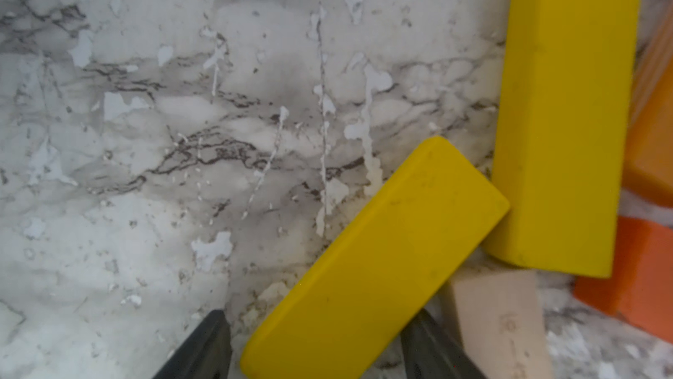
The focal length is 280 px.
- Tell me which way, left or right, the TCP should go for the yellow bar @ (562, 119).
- Right, that's it.
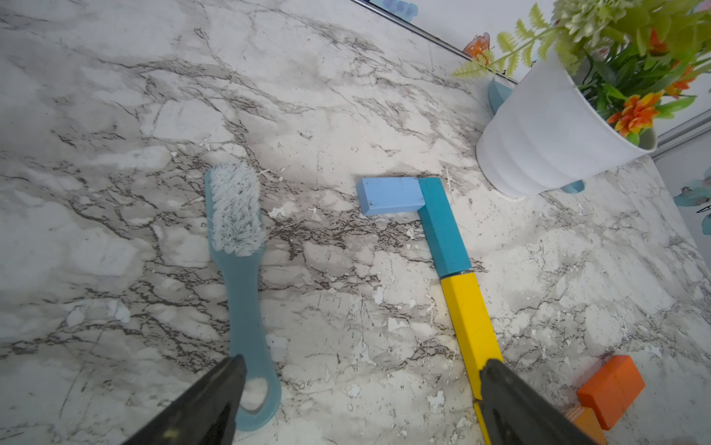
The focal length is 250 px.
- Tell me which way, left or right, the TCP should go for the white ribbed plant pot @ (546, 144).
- Right, that's it.
